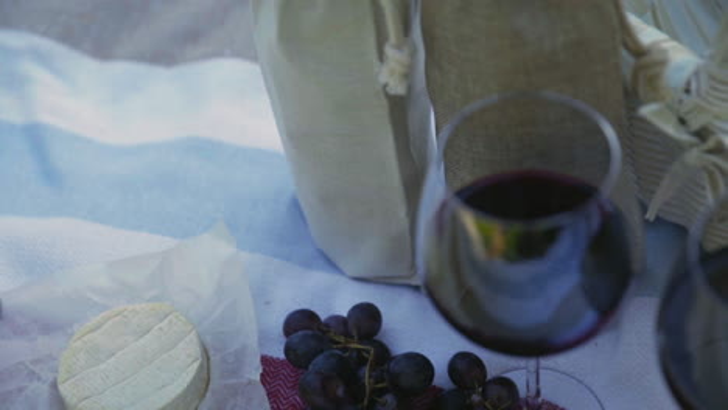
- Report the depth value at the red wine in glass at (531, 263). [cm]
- 63.0 cm
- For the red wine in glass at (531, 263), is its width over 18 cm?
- no
